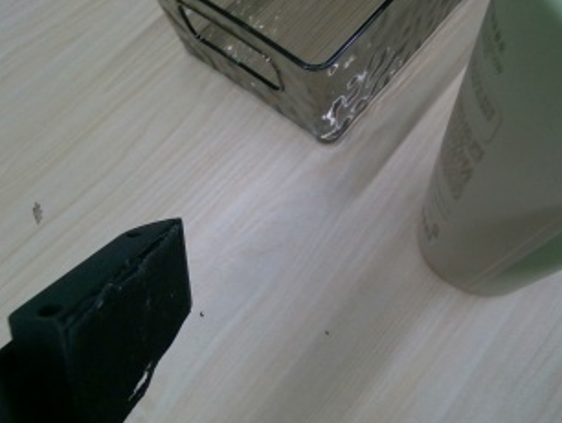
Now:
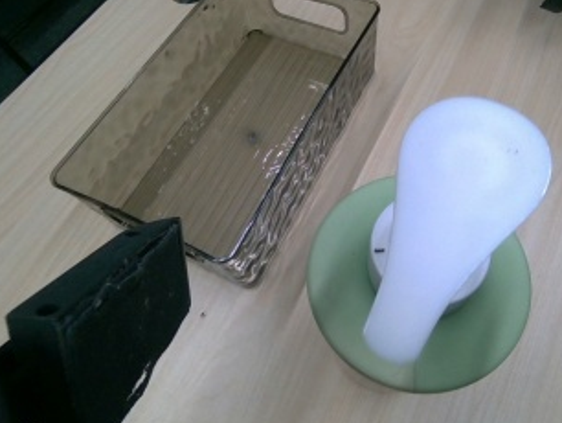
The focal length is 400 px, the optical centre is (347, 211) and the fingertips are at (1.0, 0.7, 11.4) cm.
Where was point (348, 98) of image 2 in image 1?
out of view
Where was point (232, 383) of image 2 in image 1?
[287, 241]
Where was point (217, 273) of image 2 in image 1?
[293, 117]
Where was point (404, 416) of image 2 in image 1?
[493, 323]
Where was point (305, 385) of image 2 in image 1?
[374, 262]
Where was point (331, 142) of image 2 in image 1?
[455, 0]
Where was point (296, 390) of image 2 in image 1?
[362, 266]
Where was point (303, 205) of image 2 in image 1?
[408, 66]
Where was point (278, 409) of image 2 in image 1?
[337, 281]
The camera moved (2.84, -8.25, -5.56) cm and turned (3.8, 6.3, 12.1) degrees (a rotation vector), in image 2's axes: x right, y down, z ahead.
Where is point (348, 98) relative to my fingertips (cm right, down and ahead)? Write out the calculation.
Same point in image 1: out of view, so can't triangulate
Depth by eye ≈ 35.9 cm
Right of the camera = (x − centre x) × depth / focal length = (348 − 347) × 35.9 / 400 = 0.1 cm
Down from the camera = (y − centre y) × depth / focal length = (98 − 211) × 35.9 / 400 = -10.1 cm
Offset = (right, down, depth) − fingertips = (0.1, -10.1, 35.9) − (1.0, 0.7, 11.4) = (-0.9, -10.8, 24.5) cm
Would closing now pinch that exact spot? no
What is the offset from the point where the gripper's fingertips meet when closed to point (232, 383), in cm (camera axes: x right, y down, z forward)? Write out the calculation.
Same point in image 1: (287, 241)
Lens distortion: small
Without the rotation = (287, 241) rotated by (-3.8, -6.3, -12.1) degrees = (251, 286)
Parallax in y = 286 − 383 = -97 px
Pixels from centre = 286 − 211 = 75 px
Depth = (focal length × move down − pixels from centre × move ahead) / parallax = (400 × (-8.25) − 75 × (-5.56)) / (-97) = (-3300 − (-417)) / (-97) = -2883 / (-97) = 29.7 cm
Right of the camera = (x − centre x) × depth / focal length = (232 − 347) × 29.7 / 400 = -8.5 cm
Down from the camera = (y − centre y) × depth / focal length = (383 − 211) × 29.7 / 400 = 12.8 cm
Offset = (right, down, depth) − fingertips = (-8.5, 12.8, 29.7) − (1.0, 0.7, 11.4) = (-9.5, 12.1, 18.3) cm
Would closing now pinch that exact spot? no
